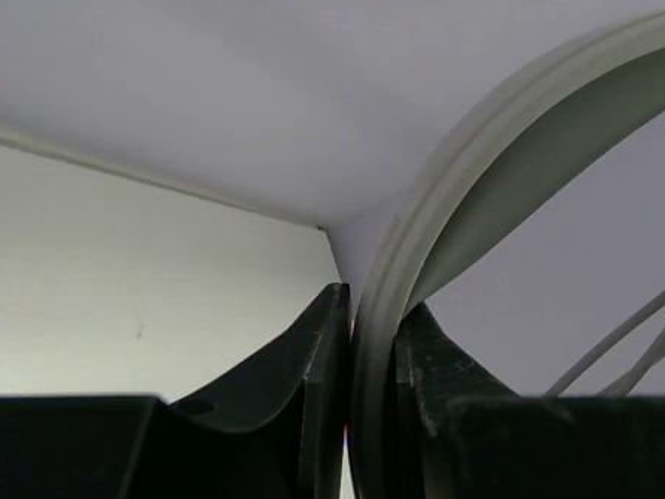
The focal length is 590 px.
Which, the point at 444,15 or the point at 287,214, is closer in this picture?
the point at 444,15

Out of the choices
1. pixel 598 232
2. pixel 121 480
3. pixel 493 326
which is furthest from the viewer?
pixel 493 326

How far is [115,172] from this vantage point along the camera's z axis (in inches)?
27.91

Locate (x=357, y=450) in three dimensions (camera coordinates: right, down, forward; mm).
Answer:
(5, 39, 116)

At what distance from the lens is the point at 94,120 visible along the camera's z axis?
0.620 metres

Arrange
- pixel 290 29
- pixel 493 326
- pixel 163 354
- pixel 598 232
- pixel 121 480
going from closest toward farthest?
pixel 121 480, pixel 290 29, pixel 163 354, pixel 598 232, pixel 493 326

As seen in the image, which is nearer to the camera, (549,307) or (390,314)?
(390,314)

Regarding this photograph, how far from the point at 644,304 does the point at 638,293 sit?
1.6cm

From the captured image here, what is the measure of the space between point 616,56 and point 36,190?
602 mm

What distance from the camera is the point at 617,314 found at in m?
0.798

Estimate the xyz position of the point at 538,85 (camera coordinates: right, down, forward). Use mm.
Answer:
(40, -32, 108)

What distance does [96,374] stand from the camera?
22.42 inches

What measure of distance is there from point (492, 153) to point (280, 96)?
0.579m

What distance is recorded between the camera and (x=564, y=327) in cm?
83.8

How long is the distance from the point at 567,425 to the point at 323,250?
1003mm

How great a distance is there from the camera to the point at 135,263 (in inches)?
26.24

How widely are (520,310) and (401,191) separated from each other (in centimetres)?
28.5

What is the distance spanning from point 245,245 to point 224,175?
0.361ft

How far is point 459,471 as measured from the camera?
0.101ft

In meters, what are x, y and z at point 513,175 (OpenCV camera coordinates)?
(0.038, -0.015, 0.118)

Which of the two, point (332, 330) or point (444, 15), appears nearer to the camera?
point (332, 330)

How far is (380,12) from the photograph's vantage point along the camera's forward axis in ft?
1.870

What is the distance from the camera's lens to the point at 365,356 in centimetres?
11.4
